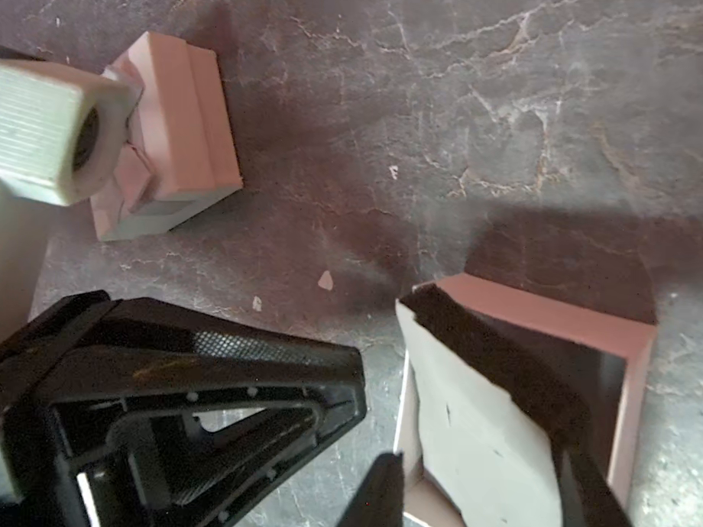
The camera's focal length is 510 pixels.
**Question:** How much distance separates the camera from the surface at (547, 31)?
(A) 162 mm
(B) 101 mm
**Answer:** (A) 162 mm

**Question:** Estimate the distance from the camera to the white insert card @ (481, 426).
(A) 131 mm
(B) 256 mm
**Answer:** (A) 131 mm

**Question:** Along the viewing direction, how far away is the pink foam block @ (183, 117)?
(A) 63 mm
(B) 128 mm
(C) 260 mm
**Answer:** (C) 260 mm

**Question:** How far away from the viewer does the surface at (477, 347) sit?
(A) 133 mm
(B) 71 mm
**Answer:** (A) 133 mm

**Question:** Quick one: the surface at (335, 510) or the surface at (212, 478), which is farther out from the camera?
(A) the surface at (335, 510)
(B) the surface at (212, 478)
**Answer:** (A) the surface at (335, 510)

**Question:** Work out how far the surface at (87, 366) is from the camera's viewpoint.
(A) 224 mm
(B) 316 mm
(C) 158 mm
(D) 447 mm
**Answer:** (C) 158 mm

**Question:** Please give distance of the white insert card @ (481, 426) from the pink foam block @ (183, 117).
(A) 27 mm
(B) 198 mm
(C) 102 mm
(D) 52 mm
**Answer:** (B) 198 mm

